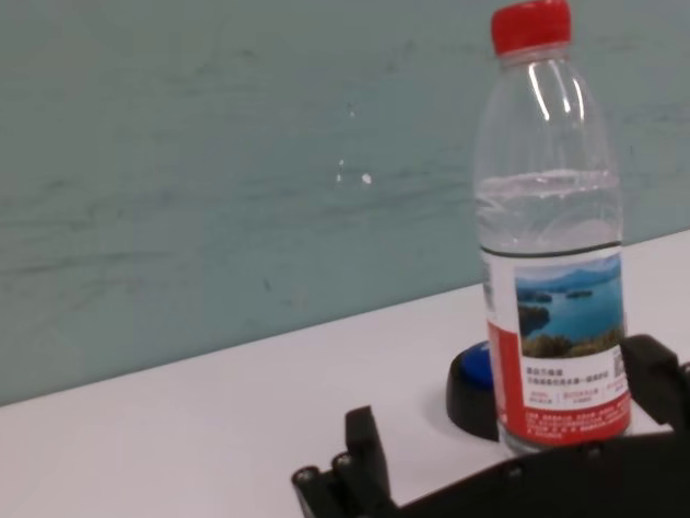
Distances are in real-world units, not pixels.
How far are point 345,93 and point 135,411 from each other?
1.005 feet

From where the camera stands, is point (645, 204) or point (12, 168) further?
point (645, 204)

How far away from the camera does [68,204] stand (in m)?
0.508

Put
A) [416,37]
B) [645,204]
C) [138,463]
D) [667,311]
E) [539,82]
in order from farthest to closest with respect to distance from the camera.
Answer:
[645,204], [416,37], [667,311], [138,463], [539,82]

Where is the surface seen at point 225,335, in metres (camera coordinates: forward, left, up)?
(0.573, 0.104, -0.067)

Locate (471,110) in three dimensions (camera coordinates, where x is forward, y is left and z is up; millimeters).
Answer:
(612, -117, 138)

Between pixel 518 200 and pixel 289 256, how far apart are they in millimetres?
329

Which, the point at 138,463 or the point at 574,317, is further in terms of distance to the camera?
the point at 138,463

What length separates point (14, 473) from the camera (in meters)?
0.413

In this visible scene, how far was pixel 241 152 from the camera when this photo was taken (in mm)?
545

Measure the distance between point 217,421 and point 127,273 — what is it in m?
0.159

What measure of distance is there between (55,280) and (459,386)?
0.326 meters

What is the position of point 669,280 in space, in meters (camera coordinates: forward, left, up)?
(0.586, -0.289, -0.020)

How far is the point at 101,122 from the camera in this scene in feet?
1.654

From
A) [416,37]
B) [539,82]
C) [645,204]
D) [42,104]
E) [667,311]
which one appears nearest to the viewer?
[539,82]

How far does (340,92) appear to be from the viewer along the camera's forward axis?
1.852 feet

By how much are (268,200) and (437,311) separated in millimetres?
181

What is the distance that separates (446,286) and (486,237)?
35.7 centimetres

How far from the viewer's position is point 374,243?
605mm

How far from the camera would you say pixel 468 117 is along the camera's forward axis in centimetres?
61.2

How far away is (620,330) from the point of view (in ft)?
0.929

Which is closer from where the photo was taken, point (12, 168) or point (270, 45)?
point (12, 168)

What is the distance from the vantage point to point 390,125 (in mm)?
587
